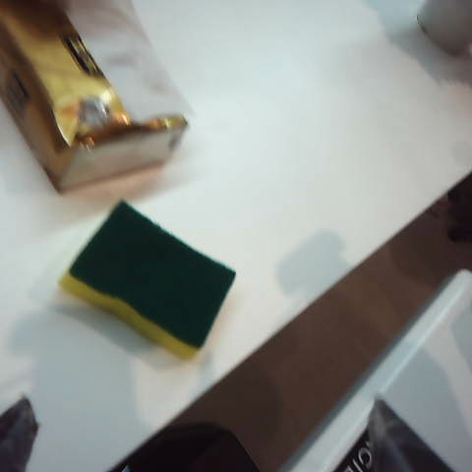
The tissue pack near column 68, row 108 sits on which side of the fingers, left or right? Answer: left
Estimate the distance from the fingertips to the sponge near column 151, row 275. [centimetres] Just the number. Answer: 21.3
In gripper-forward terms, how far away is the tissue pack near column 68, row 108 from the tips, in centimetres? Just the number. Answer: 23.3
